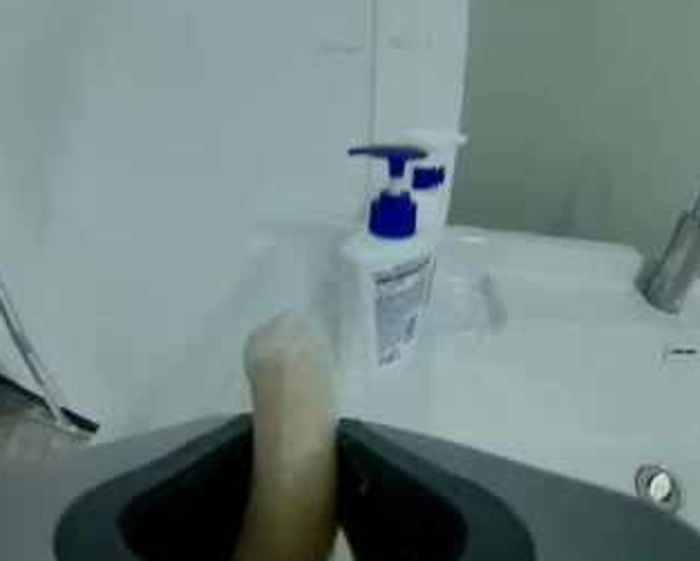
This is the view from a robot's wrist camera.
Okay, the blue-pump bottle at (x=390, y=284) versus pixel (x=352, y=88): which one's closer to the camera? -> The blue-pump bottle at (x=390, y=284)
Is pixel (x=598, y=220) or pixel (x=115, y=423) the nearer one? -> Pixel (x=115, y=423)
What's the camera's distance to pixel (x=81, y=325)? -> 62.5cm
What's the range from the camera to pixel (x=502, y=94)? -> 45.9cm
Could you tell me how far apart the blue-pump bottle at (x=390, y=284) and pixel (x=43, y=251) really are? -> 73.0cm
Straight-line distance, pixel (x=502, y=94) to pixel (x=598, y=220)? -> 28.0cm
